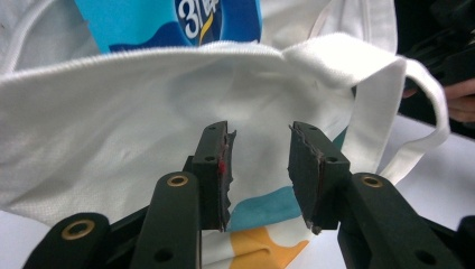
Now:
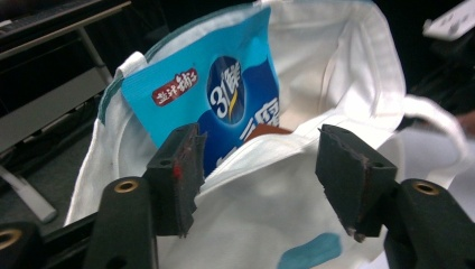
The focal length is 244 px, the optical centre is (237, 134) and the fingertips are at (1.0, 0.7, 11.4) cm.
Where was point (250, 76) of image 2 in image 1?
[231, 5]
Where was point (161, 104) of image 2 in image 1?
out of view
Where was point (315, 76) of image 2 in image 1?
[301, 30]
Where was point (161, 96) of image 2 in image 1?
out of view
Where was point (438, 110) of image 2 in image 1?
[427, 74]
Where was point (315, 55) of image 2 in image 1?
[305, 5]
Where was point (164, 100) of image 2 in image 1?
out of view
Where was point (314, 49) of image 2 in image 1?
[306, 0]
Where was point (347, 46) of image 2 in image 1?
[342, 3]
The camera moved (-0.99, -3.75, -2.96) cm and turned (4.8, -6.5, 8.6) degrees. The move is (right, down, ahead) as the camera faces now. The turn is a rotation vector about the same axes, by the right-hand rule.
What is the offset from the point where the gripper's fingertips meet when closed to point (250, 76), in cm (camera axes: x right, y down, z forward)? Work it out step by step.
In image 1: (231, 5)
Lens distortion: small
Corrected for the turn = (231, 5) rotated by (-4.8, 6.5, -8.6) degrees = (241, 30)
Shift in y = 30 - 76 = -46 px
Pixels from centre = 30 - 134 = -104 px
Depth = (focal length * move down - pixels from centre * move ahead) / shift = (244 * (-3.75) - (-104) * (-2.96)) / (-46) = (-915 - 307.84) / (-46) = -1222.84 / (-46) = 26.6 cm
Right of the camera = (x - centre x) * depth / focal length = (250 - 237) * 26.6 / 244 = 1.4 cm
Down from the camera = (y - centre y) * depth / focal length = (76 - 134) * 26.6 / 244 = -6.3 cm
Offset = (right, down, depth) - fingertips = (1.4, -6.3, 26.6) - (1.0, 0.7, 11.4) = (0.4, -7.0, 15.2) cm
Between the fingers? no
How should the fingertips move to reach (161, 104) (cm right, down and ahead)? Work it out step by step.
In image 1: out of view, so can't triangulate
Estimated depth ≈ 17.3 cm
Right of the camera = (x - centre x) * depth / focal length = (161 - 237) * 17.3 / 244 = -5.4 cm
Down from the camera = (y - centre y) * depth / focal length = (104 - 134) * 17.3 / 244 = -2.1 cm
Offset = (right, down, depth) - fingertips = (-5.4, -2.1, 17.3) - (1.0, 0.7, 11.4) = (-6.4, -2.8, 5.9) cm
Between the fingers? no
